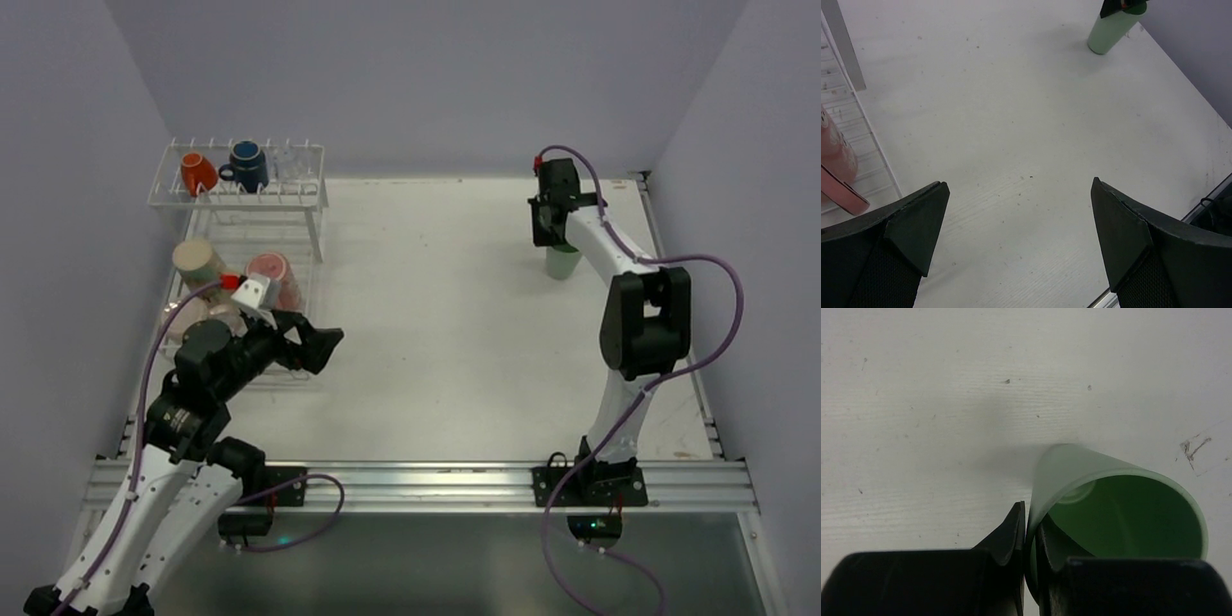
Q: how far away is the pink mug at (836, 160) from the camera in this shot
Tell me briefly.
A: The camera is 24.4cm from the pink mug at (836, 160).
Q: Along the viewing direction, how far away is the spot at (999, 150)? Tell me briefly.
A: Looks like 41.9cm.
Q: Tell me whether the spot at (964, 175) is closer to the camera than the spot at (937, 289). Yes or no?
A: No
Q: Find the depth of the spot at (922, 171). Tell me briefly.
A: Maybe 36.6cm.
